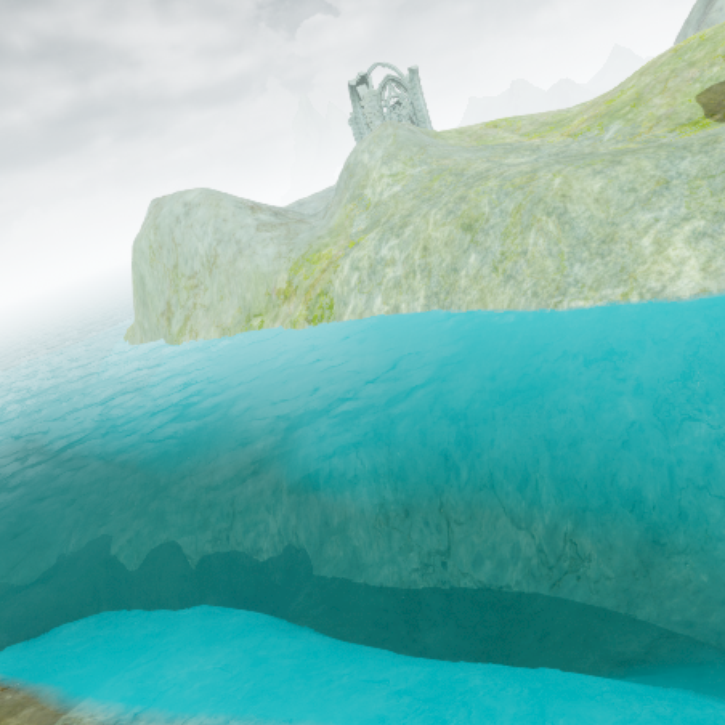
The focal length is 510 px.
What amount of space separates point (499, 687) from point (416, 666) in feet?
4.42

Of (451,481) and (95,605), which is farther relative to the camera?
(95,605)

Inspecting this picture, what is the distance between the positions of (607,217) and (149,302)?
96.2 ft

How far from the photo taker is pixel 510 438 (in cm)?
1502

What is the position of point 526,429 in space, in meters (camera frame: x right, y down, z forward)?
(4.83, 1.93, 14.75)

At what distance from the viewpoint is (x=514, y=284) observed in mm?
17629

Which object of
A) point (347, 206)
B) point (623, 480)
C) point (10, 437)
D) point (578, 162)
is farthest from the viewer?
point (10, 437)

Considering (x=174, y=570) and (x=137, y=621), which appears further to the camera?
(x=174, y=570)

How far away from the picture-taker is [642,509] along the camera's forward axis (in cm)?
1219

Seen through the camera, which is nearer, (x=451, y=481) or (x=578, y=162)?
(x=451, y=481)

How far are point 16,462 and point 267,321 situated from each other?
2499 centimetres

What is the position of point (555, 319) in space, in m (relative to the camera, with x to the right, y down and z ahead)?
(6.11, -1.35, 15.78)

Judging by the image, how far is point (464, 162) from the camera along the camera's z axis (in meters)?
25.7

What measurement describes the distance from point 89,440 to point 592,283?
30.7 meters

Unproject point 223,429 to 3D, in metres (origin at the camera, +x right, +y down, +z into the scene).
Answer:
(-6.76, 3.25, 25.86)

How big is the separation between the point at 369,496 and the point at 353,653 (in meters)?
9.04

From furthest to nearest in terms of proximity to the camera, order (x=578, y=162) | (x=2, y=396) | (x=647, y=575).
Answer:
(x=2, y=396), (x=578, y=162), (x=647, y=575)

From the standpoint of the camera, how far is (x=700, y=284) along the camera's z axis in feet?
44.2

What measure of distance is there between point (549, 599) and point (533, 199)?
13.2 m

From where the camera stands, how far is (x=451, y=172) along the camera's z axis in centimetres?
2509

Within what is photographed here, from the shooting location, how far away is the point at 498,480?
15096 millimetres

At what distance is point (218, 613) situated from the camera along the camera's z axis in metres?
11.3

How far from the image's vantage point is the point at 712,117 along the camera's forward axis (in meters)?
19.4
